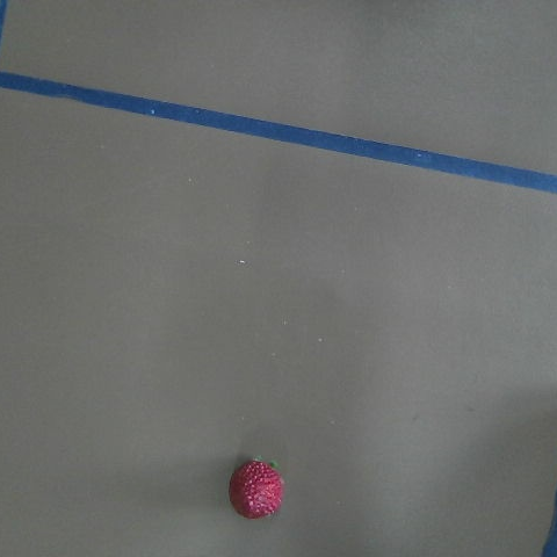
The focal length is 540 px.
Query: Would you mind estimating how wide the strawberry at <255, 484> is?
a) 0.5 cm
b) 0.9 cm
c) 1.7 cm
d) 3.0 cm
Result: d)
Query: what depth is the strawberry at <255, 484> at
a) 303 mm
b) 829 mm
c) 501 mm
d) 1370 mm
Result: a)
